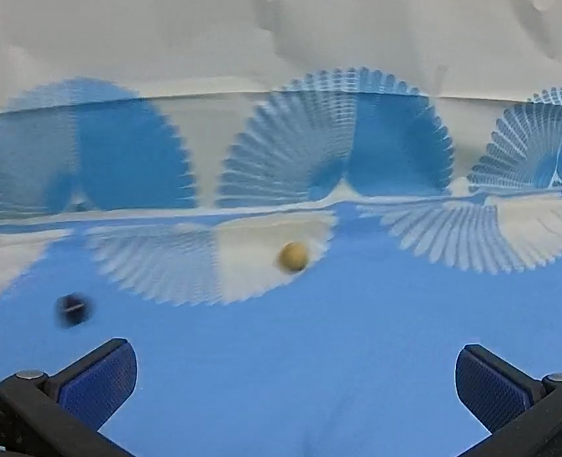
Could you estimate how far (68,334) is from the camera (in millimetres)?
400

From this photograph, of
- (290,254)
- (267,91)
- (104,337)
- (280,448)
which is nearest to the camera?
(280,448)

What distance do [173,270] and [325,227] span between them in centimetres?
16.2

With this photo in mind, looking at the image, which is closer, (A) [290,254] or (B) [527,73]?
(A) [290,254]

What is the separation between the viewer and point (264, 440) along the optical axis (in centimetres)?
32.0

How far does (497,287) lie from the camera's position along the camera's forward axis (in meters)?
0.434

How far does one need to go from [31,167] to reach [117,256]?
147 mm

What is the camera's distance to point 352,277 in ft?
1.501

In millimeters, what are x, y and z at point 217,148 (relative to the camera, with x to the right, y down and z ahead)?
(-69, -86, 524)

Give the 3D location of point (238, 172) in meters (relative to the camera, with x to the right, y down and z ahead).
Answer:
(-0.047, -0.061, 0.537)

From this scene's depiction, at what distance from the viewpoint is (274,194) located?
1.804 feet

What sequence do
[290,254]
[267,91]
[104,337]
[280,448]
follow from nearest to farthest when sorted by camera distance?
[280,448] < [104,337] < [290,254] < [267,91]

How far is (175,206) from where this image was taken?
21.37 inches

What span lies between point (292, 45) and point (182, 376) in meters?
0.344

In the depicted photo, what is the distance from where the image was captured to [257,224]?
525 mm

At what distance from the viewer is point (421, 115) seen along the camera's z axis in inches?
20.75

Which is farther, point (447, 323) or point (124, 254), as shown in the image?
point (124, 254)

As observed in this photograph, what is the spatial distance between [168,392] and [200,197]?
24.7 centimetres

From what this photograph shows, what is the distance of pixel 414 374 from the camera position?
0.360 metres

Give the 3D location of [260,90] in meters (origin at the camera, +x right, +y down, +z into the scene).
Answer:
(-0.022, -0.146, 0.507)

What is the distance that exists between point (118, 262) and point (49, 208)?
0.405 ft

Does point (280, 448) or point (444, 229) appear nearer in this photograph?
point (280, 448)

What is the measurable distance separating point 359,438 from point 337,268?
0.607ft
